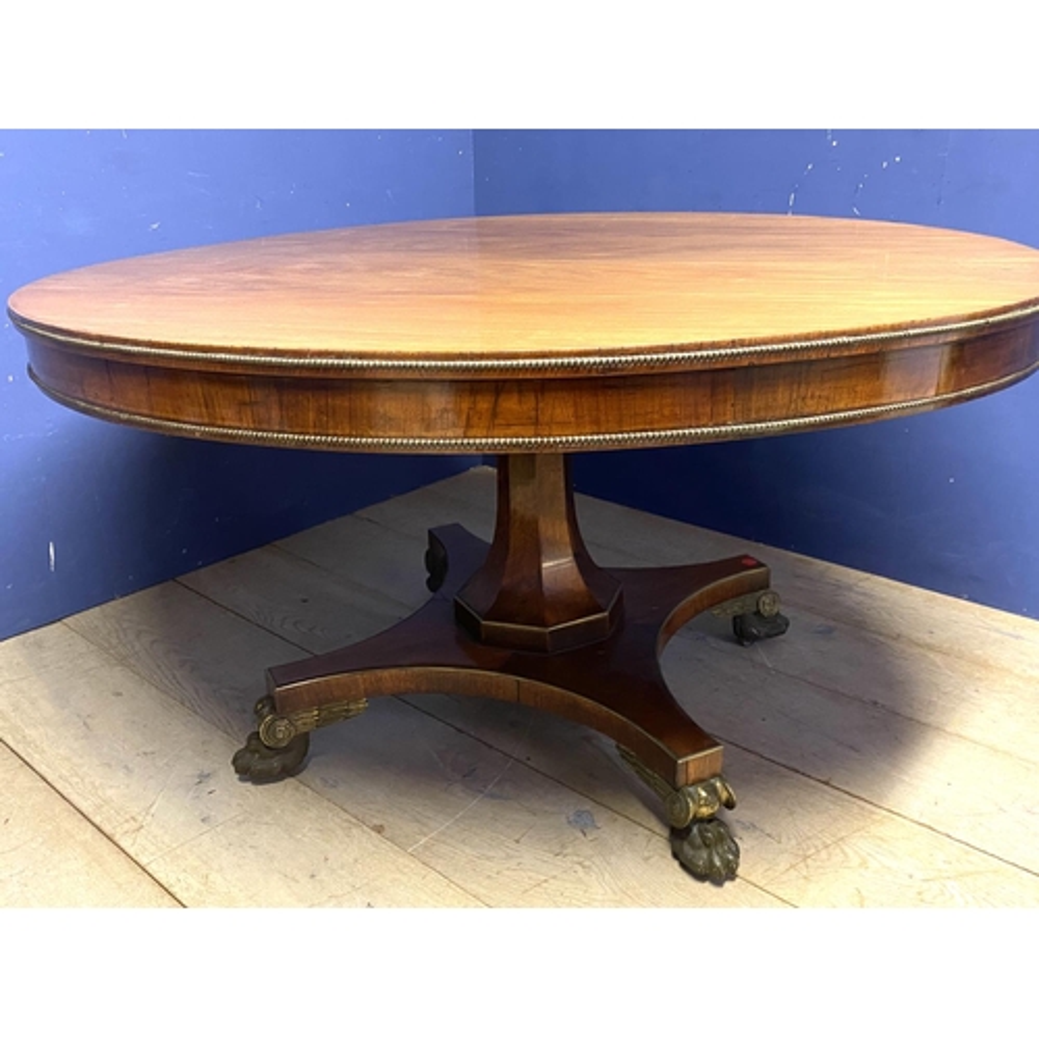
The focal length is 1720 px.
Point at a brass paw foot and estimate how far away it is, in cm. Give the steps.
Position in the image: (285, 738)
Edge pixels: (235, 769), (366, 701)
Span in pixels = sqrt((366 - 235)^2 + (769 - 701)^2) = 148 px
Actual span ≈ 20.5 cm
Distance from the camera = focal length * actual span / span in pixels = 1720 * 20.5 / 148 = 238.2 cm
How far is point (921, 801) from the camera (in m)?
2.310
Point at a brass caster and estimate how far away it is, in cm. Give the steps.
Position in the image: (695, 821)
Edge pixels: (622, 747), (732, 877)
Span in pixels = sqrt((732 - 622)^2 + (877 - 747)^2) = 170 px
Actual span ≈ 21.7 cm
Distance from the camera = focal length * actual span / span in pixels = 1720 * 21.7 / 170 = 219.6 cm
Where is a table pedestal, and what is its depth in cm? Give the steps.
Position in the image: (543, 651)
Edge pixels: (273, 668), (784, 630)
Span in pixels = sqrt((784 - 273)^2 + (668 - 630)^2) = 512 px
Actual span ≈ 72.1 cm
Distance from the camera = focal length * actual span / span in pixels = 1720 * 72.1 / 512 = 242.2 cm
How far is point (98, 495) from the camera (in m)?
2.918
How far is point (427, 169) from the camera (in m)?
3.336
